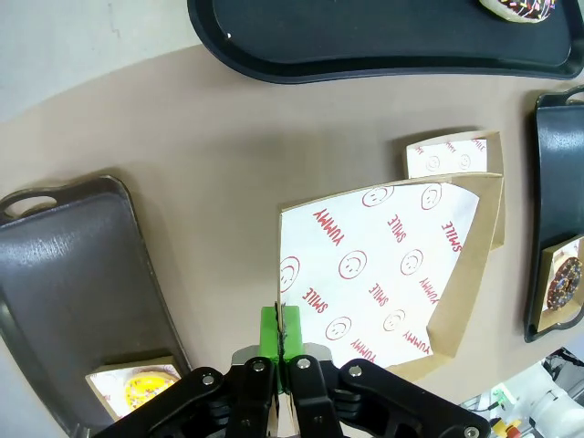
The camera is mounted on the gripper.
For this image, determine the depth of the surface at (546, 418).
19.3 in

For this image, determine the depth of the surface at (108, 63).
11.0 in

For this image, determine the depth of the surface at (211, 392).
3.4 in

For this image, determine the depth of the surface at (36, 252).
12.4 in

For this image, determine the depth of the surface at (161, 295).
13.4 in

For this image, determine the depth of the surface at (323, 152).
12.9 in

